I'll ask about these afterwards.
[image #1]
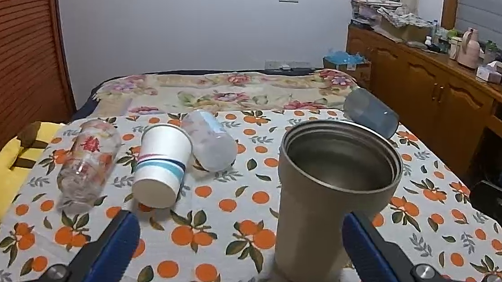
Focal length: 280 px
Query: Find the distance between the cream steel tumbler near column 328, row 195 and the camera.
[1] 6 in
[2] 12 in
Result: [1] 6 in
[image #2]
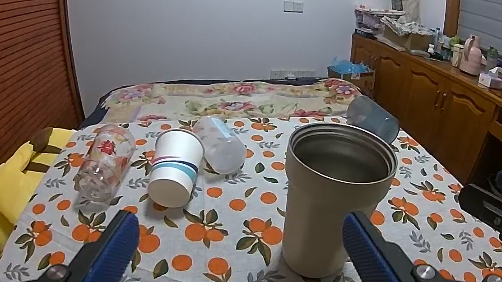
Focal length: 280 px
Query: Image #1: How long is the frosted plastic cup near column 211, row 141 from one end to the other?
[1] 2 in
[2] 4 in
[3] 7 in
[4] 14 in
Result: [2] 4 in
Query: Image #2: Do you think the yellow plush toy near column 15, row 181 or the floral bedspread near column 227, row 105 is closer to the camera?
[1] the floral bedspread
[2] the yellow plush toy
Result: [2] the yellow plush toy
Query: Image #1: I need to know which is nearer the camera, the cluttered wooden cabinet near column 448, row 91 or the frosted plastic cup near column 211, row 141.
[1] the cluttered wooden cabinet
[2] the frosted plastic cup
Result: [2] the frosted plastic cup
